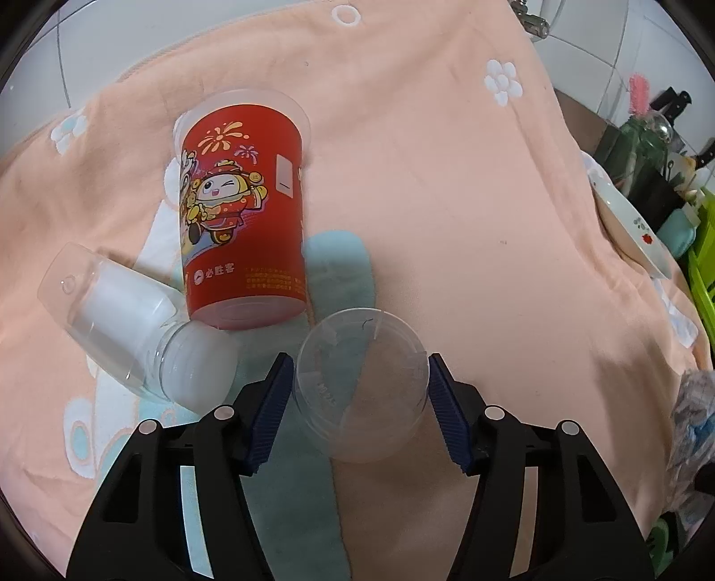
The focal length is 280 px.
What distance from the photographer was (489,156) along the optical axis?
0.644 ft

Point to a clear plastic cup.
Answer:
(361,385)

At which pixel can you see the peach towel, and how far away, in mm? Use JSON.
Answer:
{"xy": [447, 178], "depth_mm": 201}

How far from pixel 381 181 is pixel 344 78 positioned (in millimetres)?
94

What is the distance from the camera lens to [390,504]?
0.096 metres

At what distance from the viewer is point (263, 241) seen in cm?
10.3

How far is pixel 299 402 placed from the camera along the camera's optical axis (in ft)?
0.364

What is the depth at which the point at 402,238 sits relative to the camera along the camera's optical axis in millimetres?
182

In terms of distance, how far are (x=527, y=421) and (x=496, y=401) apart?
0.024 m

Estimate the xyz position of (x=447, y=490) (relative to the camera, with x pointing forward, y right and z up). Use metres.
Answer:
(0.100, 0.042, -0.096)

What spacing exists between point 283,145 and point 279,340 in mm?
100

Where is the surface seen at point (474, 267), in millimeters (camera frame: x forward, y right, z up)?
(174, 78, 15)

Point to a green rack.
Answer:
(701, 267)

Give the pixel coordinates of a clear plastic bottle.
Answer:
(133, 331)

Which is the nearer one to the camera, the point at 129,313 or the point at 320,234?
the point at 129,313

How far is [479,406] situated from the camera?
0.079 meters

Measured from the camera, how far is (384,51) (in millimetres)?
166

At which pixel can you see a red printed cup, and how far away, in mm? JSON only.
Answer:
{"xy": [243, 205], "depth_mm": 101}

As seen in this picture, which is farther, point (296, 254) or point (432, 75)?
point (432, 75)

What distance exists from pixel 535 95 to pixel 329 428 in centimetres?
30.9

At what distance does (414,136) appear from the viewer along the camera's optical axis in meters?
0.200

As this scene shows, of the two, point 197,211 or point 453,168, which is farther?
point 453,168
